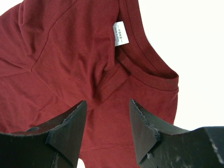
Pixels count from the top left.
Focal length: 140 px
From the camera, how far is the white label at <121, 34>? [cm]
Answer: Around 19.1 cm.
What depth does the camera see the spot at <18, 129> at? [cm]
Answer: Around 39.4 cm.
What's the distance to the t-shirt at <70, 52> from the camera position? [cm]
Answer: Around 22.4 cm.
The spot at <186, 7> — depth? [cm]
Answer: Around 16.3 cm.
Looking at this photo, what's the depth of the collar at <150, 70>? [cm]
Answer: Around 20.0 cm.
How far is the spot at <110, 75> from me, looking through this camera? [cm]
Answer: Around 21.9 cm.
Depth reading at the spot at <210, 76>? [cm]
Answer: Around 18.6 cm.
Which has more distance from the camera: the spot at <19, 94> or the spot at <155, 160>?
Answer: The spot at <19, 94>.
